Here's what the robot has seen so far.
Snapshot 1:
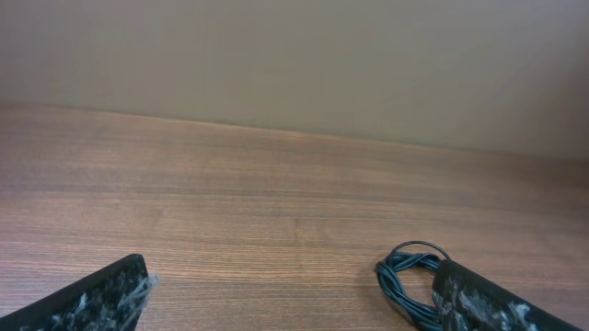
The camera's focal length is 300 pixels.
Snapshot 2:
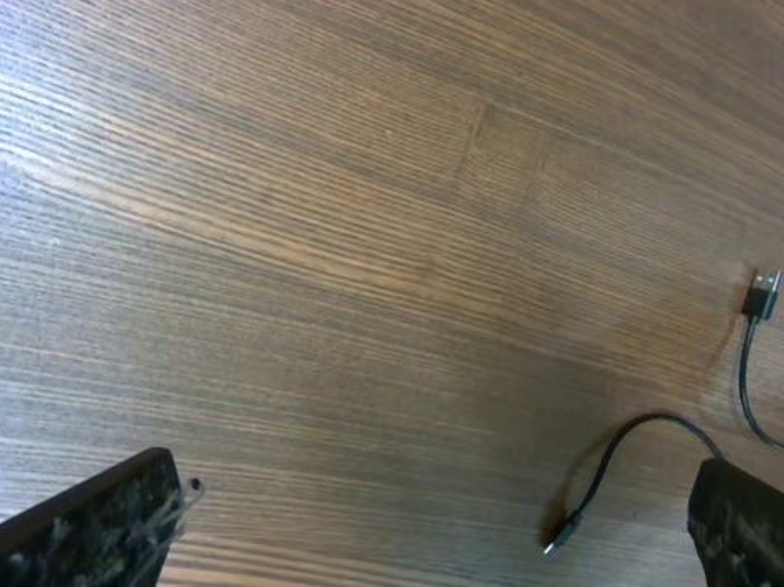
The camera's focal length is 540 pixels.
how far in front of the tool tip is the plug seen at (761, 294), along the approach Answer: ~20.4 cm.
